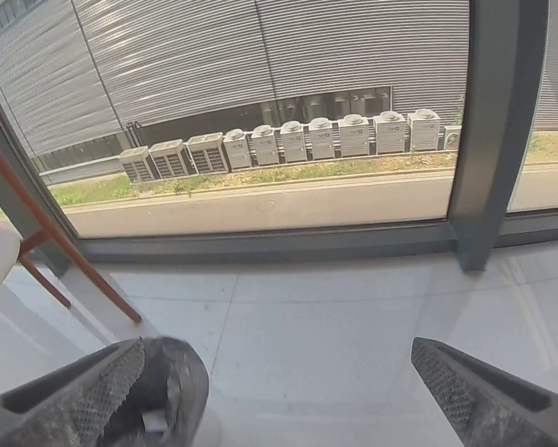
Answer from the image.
The distance from the camera to the spot at pixel (211, 108) is 0.67 metres.
The camera is separated from the spot at pixel (406, 56) by 0.53 metres.
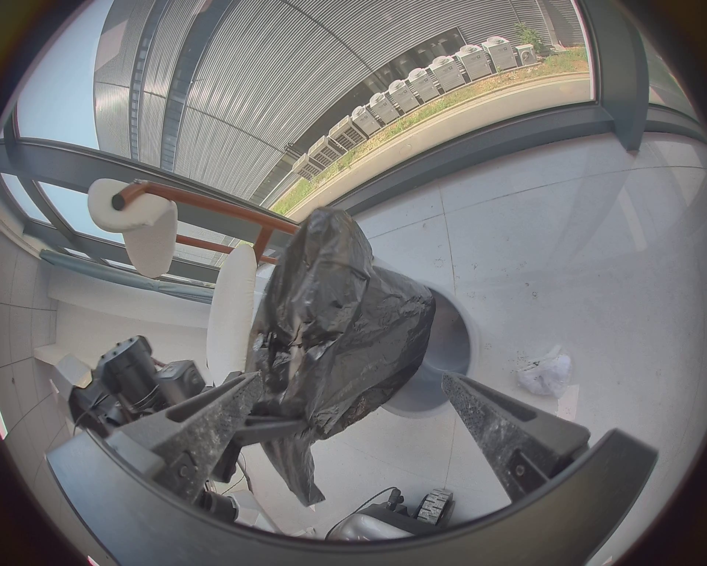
The distance from the camera to the spot at pixel (515, 299) is 0.37 metres.
The camera is separated from the spot at pixel (231, 233) by 0.82 metres.
